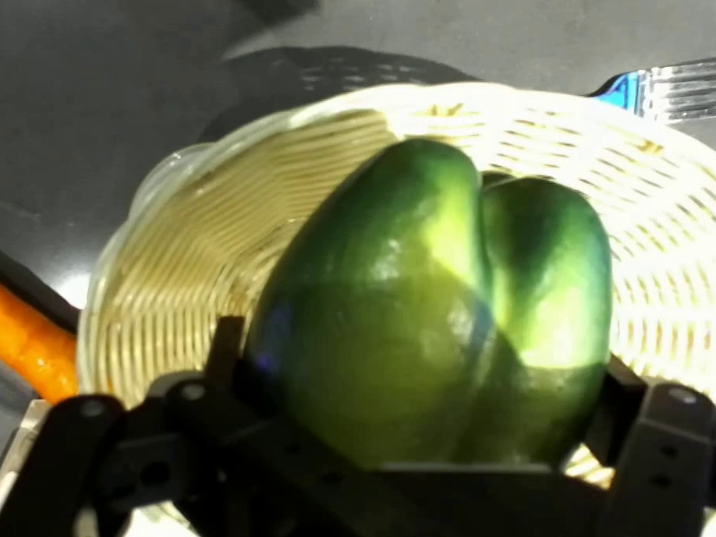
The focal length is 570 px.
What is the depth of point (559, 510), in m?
0.09
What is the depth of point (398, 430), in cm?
11.3
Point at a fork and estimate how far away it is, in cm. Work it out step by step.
Position in the image: (704, 90)
Opposite edges: (684, 62), (692, 119)
Size in pixels = sqrt((692 - 684)^2 + (119 - 62)^2) = 58 px
Physical size: about 2.6 cm
Distance = focal length * physical size / size in pixels = 570 * 2.6 / 58 = 25.6 cm
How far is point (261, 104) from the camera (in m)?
0.26
